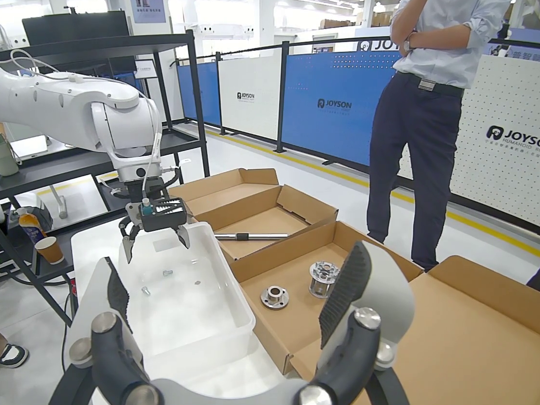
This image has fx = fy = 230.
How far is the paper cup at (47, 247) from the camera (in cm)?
90.4
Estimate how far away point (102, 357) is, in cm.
6.8
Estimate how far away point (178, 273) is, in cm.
51.8
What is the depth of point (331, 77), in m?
2.076
